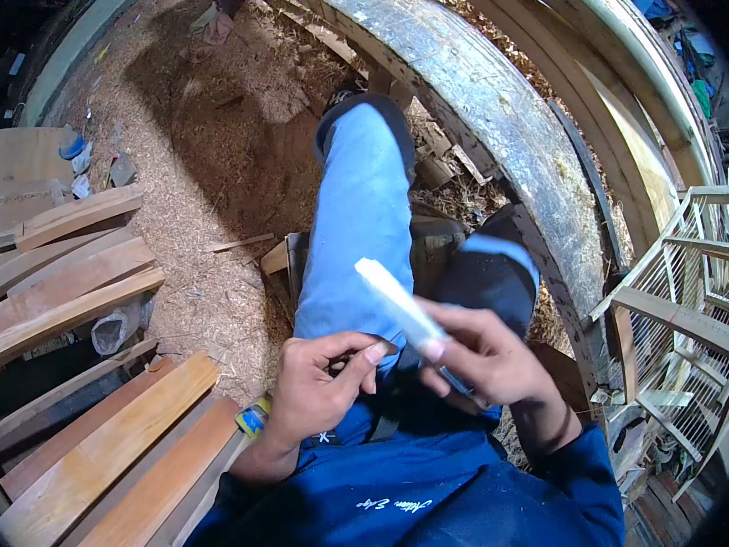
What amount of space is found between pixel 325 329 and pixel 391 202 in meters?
0.171

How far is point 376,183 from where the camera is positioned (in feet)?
1.038

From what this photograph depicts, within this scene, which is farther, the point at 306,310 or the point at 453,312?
the point at 306,310

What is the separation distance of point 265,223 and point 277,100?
44.8cm

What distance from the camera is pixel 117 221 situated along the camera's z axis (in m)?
0.820

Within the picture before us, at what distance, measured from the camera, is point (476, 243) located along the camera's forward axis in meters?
0.508

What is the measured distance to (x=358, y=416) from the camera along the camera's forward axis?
0.311 meters

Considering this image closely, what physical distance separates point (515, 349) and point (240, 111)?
3.457 ft

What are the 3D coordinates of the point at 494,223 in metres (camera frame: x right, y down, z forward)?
(0.259, -0.099, 0.511)

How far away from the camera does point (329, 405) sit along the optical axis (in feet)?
0.682

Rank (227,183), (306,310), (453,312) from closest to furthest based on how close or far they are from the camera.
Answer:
1. (453,312)
2. (306,310)
3. (227,183)

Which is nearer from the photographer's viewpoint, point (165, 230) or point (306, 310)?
point (306, 310)

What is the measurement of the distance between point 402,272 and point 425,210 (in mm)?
468

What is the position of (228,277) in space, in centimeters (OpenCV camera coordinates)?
(-43.2, 1.2, 82.1)

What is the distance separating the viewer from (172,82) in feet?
2.699

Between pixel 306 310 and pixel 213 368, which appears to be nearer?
pixel 306 310

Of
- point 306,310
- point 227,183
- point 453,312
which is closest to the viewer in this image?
point 453,312

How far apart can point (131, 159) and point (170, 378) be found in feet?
3.116

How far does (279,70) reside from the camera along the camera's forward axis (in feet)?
2.485

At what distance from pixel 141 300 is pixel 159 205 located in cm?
36.6

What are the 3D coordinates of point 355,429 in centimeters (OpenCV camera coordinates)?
(-1.0, 19.5, 31.3)

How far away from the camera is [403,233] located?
34.5 cm

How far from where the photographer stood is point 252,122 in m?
0.797
